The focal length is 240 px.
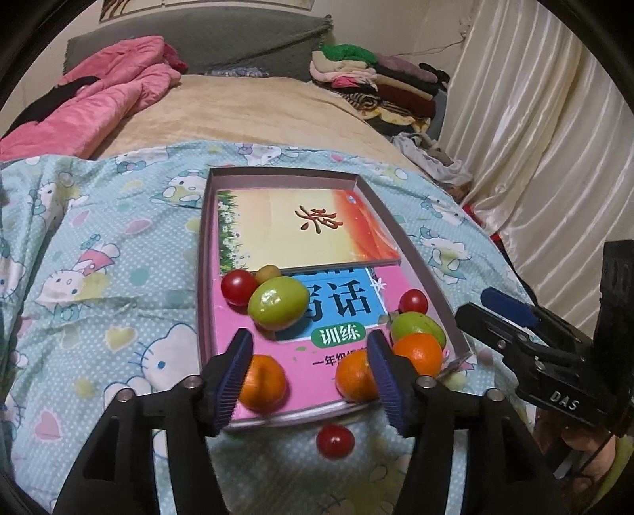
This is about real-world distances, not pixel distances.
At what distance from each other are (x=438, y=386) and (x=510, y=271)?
456 mm

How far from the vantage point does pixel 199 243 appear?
200mm

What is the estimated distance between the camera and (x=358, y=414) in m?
0.164

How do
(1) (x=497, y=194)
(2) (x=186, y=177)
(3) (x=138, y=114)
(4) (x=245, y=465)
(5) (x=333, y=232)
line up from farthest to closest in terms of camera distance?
(1) (x=497, y=194) → (3) (x=138, y=114) → (2) (x=186, y=177) → (5) (x=333, y=232) → (4) (x=245, y=465)

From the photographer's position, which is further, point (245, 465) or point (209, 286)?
point (209, 286)

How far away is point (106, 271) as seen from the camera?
0.574 ft

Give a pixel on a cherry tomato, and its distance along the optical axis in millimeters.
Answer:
(239, 287), 187 millimeters

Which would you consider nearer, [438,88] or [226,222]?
[226,222]

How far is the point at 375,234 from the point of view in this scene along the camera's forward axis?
0.972 ft

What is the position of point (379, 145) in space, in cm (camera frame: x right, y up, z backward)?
(19.6, 36.5, -62.4)

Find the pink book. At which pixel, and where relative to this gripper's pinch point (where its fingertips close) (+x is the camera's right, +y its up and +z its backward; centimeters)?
[274, 349], offset (-3.0, -2.7, -5.5)

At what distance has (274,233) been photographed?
0.840ft

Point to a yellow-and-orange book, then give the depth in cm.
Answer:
(285, 226), 26.7 cm

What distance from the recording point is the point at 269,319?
0.568ft

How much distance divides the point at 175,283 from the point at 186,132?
403 millimetres

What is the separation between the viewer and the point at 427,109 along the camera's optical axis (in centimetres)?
131.2

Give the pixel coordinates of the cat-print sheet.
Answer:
[99, 246]

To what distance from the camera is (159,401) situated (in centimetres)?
6.1

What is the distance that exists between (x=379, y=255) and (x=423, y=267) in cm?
5.3

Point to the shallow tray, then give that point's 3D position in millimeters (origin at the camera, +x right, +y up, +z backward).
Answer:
(204, 254), at (-98, 16, -207)

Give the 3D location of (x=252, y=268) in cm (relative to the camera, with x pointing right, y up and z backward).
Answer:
(-5.5, 0.2, -22.1)

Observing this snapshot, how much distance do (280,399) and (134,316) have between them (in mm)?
142
